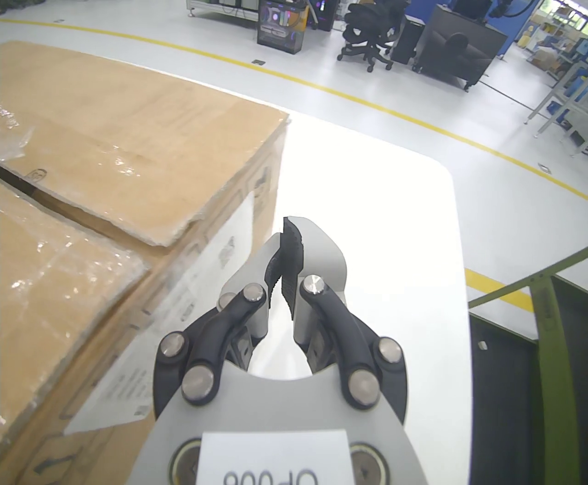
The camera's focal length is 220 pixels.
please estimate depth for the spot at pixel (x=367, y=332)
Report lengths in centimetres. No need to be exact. 8 centimetres
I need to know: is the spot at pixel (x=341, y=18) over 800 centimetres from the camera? No
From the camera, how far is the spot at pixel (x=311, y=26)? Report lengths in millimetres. 2883 millimetres
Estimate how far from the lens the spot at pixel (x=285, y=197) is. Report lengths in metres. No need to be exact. 0.33 metres
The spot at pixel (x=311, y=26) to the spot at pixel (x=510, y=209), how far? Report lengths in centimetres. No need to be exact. 334 centimetres
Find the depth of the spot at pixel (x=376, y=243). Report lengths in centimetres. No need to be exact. 30 centimetres
